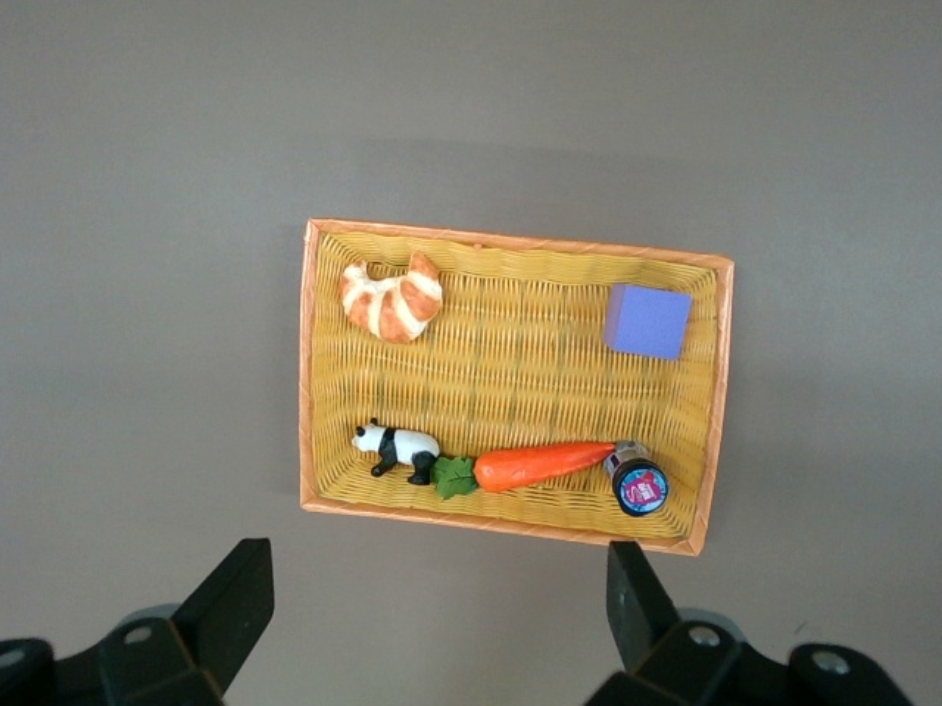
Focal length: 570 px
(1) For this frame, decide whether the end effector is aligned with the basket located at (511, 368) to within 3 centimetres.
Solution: No
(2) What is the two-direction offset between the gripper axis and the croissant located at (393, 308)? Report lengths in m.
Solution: Left by 0.07 metres, then up by 0.08 metres
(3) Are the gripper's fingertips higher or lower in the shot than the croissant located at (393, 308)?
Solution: Lower
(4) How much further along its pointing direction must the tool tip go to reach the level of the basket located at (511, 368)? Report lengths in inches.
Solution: About 17 inches
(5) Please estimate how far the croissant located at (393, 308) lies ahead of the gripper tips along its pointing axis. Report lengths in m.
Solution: About 0.39 metres
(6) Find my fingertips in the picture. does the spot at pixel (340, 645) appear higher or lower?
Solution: Lower
